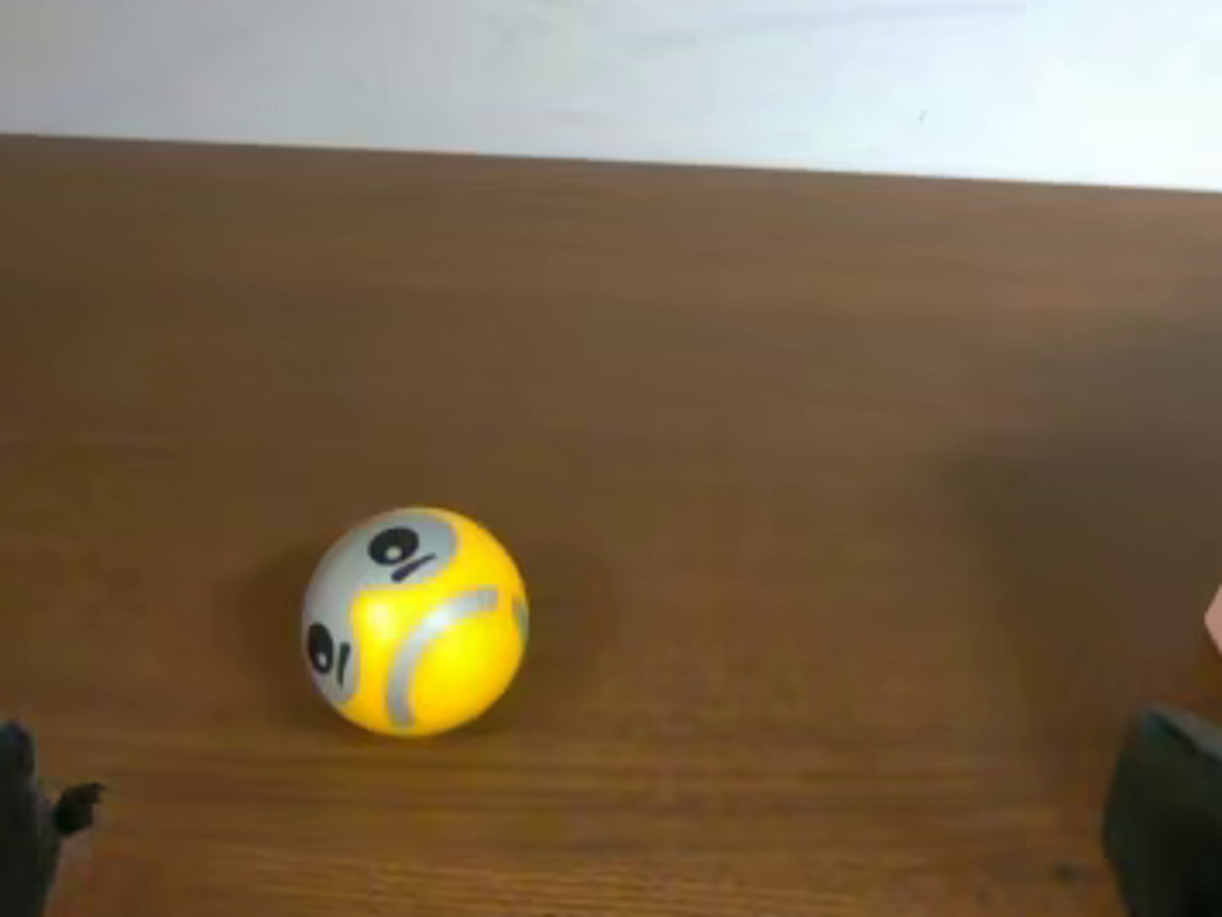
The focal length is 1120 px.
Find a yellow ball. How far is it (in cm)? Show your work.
Position in the image: (413, 623)
Opposite edges: (413, 506), (413, 736)
Span in pixels = 736 − 506 = 230 px
Real span ≈ 5.7 cm
Depth = focal length × real span ÷ span in pixels = 1120 × 5.7 ÷ 230 = 27.8 cm
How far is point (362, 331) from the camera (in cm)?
46.8
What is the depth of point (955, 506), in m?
0.384
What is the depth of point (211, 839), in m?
0.271
